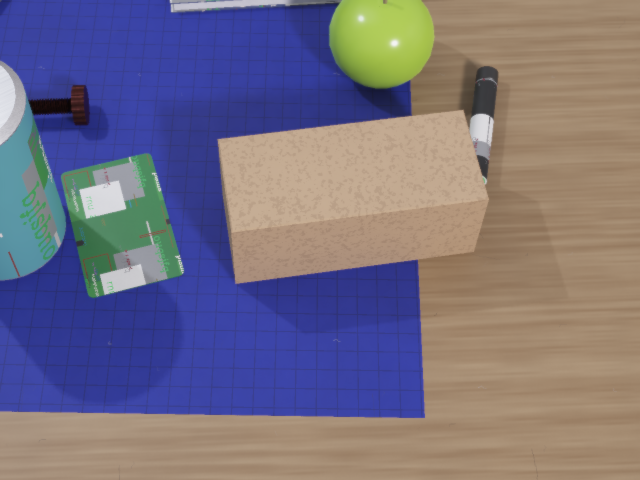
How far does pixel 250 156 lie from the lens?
598 mm

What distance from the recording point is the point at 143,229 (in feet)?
2.096

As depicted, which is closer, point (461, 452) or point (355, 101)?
point (461, 452)

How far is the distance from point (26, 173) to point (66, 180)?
9.8 centimetres

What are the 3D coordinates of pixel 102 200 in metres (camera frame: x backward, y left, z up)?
(-0.648, 0.126, 0.023)

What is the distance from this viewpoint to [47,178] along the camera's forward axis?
586 mm

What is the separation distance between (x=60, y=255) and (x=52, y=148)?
74 millimetres

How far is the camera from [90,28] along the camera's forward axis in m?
0.714

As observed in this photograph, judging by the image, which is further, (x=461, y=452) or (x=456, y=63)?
(x=456, y=63)

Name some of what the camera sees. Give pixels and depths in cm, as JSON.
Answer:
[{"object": "bolt", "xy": [66, 105], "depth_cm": 66.4}, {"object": "marker", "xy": [483, 115], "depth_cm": 67.1}]

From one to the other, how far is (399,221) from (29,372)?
0.211 metres

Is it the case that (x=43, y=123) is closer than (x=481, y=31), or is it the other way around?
(x=43, y=123)

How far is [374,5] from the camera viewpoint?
0.653 meters

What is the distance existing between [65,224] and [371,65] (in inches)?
7.83

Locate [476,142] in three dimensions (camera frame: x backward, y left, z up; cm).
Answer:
(-66.1, -9.2, 5.7)

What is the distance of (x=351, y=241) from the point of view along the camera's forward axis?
60.3 cm

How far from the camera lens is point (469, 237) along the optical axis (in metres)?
0.621

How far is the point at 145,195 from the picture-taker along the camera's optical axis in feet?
2.134
